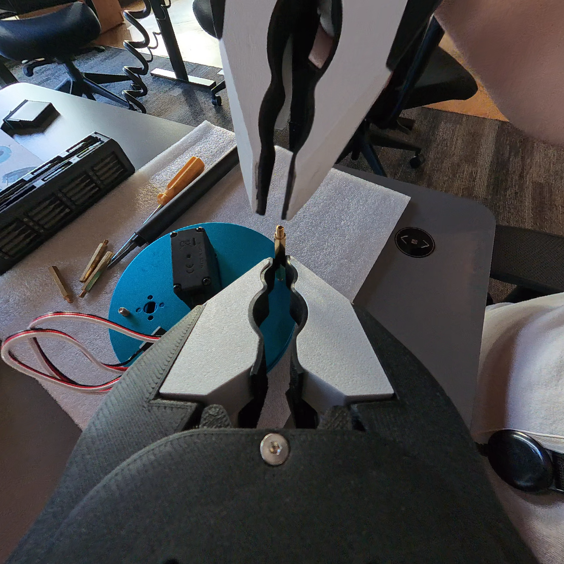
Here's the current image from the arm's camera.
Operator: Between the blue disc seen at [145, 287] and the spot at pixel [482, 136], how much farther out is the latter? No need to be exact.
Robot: 123cm.
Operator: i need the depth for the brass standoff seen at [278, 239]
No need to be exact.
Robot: 13cm.
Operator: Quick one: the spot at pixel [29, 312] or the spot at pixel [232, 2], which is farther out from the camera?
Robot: The spot at pixel [29, 312].
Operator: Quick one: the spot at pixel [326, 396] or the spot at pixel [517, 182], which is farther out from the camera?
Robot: The spot at pixel [517, 182].
